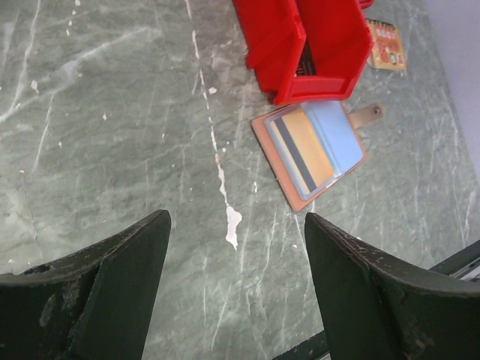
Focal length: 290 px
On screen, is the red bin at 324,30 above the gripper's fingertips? Yes.
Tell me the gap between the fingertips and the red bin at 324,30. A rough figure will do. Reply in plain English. The red bin at 324,30 is located 304 mm from the end effector's fingertips.
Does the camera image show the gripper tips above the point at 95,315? Yes.
